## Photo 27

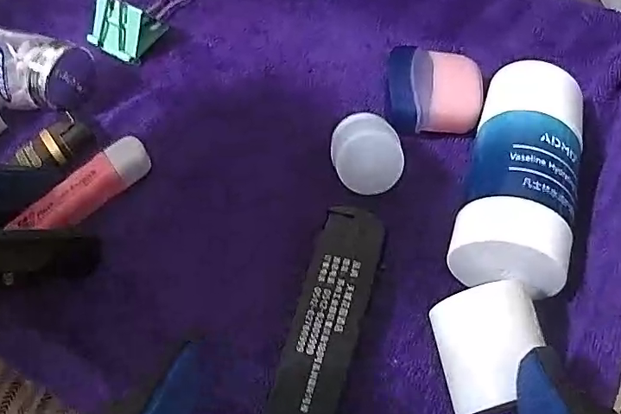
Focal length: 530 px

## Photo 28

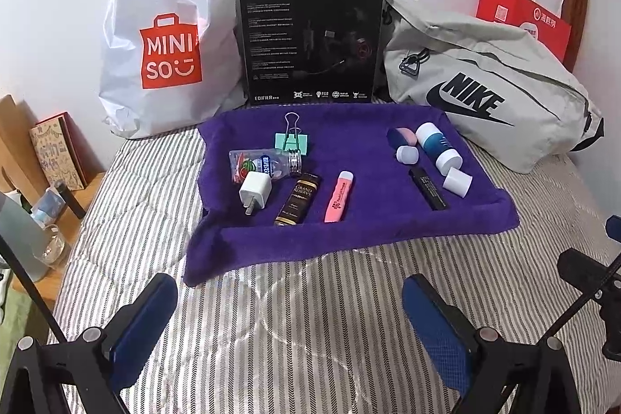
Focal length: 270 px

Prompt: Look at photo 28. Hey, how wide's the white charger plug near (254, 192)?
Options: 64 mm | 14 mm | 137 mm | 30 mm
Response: 30 mm

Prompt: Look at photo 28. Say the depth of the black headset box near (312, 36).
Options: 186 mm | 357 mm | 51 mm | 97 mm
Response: 357 mm

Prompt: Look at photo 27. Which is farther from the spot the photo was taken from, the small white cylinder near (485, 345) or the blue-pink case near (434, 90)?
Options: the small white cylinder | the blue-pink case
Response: the blue-pink case

